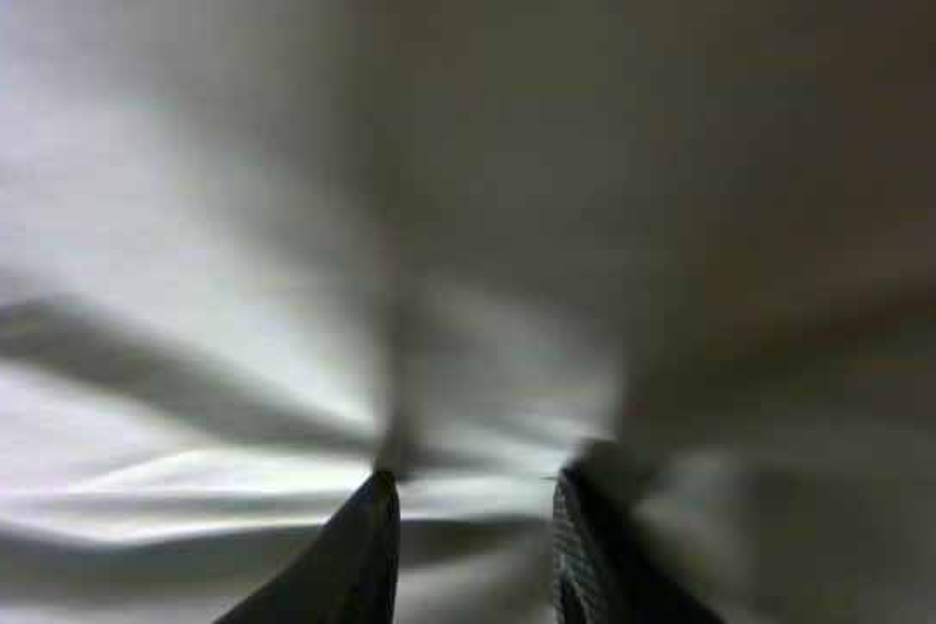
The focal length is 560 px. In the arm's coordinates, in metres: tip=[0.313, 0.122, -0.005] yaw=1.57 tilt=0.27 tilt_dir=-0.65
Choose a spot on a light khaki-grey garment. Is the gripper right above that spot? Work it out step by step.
Light khaki-grey garment: pixel (678, 201)
Spot straight below the gripper: (486, 469)
Error right in the image ~ 0.022 m
Error up in the image ~ 0.056 m
Image right, in the arm's axes = (cos(yaw), sin(yaw)) = (cos(1.57), sin(1.57)) = (0.001, 1.000)
Image up, in the arm's axes = (-sin(yaw), cos(yaw)) = (-1.000, 0.001)
Move = error right * image right + error up * image up = 0.022 * (0.001, 1.000) + 0.056 * (-1.000, 0.001) = (-0.056, 0.022) m
Target = tip + move = (0.313, 0.122) + (-0.056, 0.022) = (0.257, 0.144) m
Distance to move = sqrt((-0.056)**2 + 0.022**2) = 0.060 m
Lined up (within 0.02 m)? 0.060 >= 0.02, so no
